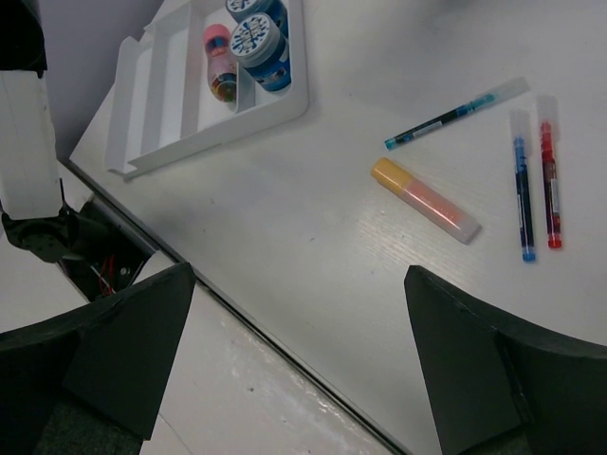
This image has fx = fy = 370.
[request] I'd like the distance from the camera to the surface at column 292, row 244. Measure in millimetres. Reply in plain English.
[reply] The camera sees the surface at column 292, row 244 at a depth of 419 millimetres.
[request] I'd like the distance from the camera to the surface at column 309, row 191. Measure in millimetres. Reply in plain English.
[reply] The camera sees the surface at column 309, row 191 at a depth of 429 millimetres.
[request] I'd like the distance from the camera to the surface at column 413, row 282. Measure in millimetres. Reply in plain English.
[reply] The camera sees the surface at column 413, row 282 at a depth of 137 millimetres.
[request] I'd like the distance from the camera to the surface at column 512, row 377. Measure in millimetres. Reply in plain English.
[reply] The camera sees the surface at column 512, row 377 at a depth of 69 millimetres.
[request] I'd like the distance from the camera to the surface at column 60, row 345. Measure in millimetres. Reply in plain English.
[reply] The camera sees the surface at column 60, row 345 at a depth of 72 millimetres.
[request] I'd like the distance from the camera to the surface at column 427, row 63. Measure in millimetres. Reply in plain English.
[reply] The camera sees the surface at column 427, row 63 at a depth of 404 millimetres.
